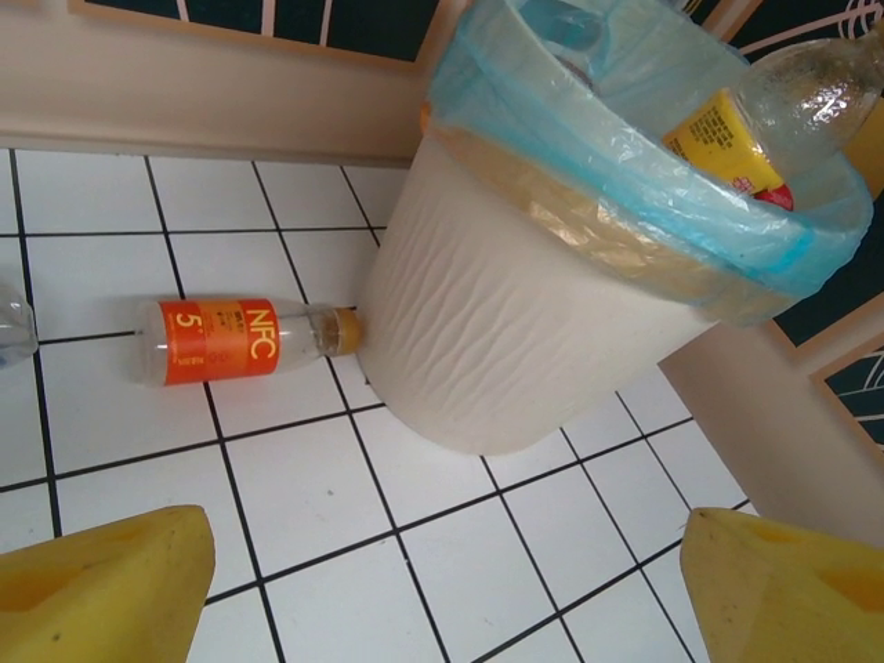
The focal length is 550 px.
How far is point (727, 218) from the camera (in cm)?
23.8
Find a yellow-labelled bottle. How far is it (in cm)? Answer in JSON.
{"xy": [725, 147], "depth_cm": 28.8}
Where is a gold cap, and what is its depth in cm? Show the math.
Pixel: (348, 330)
Opposite edges: (348, 310), (351, 353)
Size in the image = √((351 − 348)² + (353 − 310)²) = 43 px
Real size ≈ 3.5 cm
Depth = focal length × real size / size in the image = 550 × 3.5 / 43 = 44.8 cm
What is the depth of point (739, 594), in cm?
7.8
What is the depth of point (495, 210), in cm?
27.8
